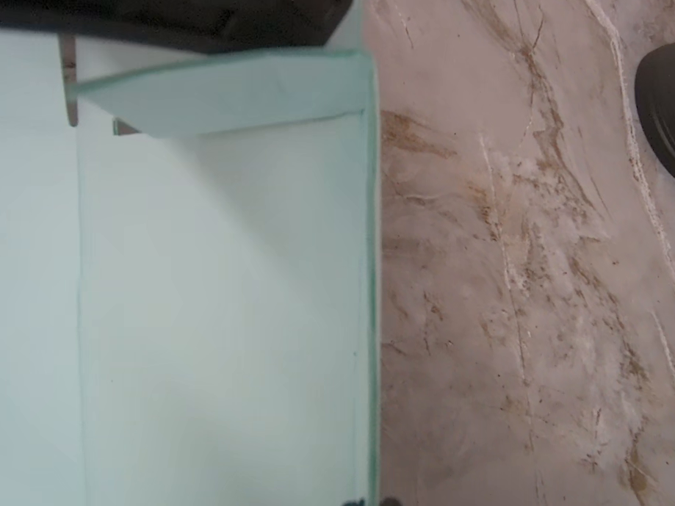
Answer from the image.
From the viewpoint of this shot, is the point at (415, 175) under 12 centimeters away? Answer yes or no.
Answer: no
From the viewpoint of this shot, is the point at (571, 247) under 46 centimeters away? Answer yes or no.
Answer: yes
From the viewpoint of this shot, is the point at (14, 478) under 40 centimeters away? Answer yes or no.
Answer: yes
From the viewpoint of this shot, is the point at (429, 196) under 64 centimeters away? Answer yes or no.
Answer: yes
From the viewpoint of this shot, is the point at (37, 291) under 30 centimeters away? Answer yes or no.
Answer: yes
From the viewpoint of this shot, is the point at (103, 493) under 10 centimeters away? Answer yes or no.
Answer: no
